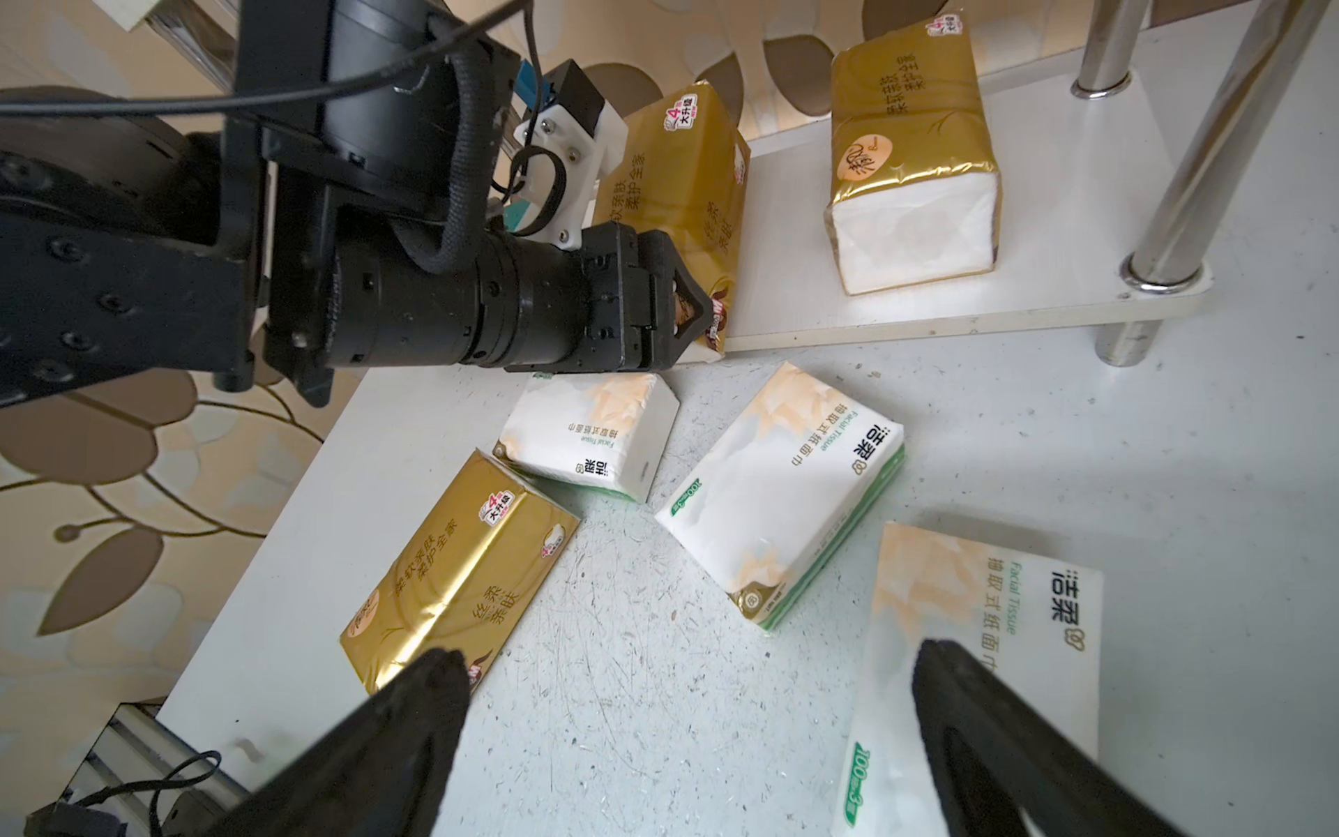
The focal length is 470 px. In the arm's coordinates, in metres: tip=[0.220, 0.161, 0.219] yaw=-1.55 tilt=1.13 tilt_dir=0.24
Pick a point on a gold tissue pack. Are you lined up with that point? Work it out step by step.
Gold tissue pack: pixel (457, 588)
Going straight down, the gripper lands at: (843, 735)
Error right in the image ≈ -0.232 m
Error up in the image ≈ 0.079 m
Image right, in the arm's axes = (cos(yaw), sin(yaw)) = (cos(-1.55), sin(-1.55)) = (0.021, -1.000)
Image up, in the arm's axes = (-sin(yaw), cos(yaw)) = (1.000, 0.021)
Move = error right · image right + error up · image up = -0.232 · (0.021, -1.000) + 0.079 · (1.000, 0.021) = (0.074, 0.234) m
New position = tip + move = (0.220, 0.161) + (0.074, 0.234) = (0.294, 0.395) m
Length of the move = √(0.074² + 0.234²) = 0.245 m
Lined up (within 0.02 m)? 0.245 ≥ 0.02, so no
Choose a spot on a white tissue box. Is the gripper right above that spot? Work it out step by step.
White tissue box: pixel (588, 425)
Going straight down, the gripper lands at: (843, 735)
Error right in the image ≈ -0.149 m
Error up in the image ≈ 0.190 m
Image right, in the arm's axes = (cos(yaw), sin(yaw)) = (cos(-1.55), sin(-1.55)) = (0.021, -1.000)
Image up, in the arm's axes = (-sin(yaw), cos(yaw)) = (1.000, 0.021)
Move = error right · image right + error up · image up = -0.149 · (0.021, -1.000) + 0.190 · (1.000, 0.021) = (0.187, 0.153) m
New position = tip + move = (0.220, 0.161) + (0.187, 0.153) = (0.407, 0.314) m
Length of the move = √(0.187² + 0.153²) = 0.242 m
Lined up (within 0.02 m)? 0.242 ≥ 0.02, so no
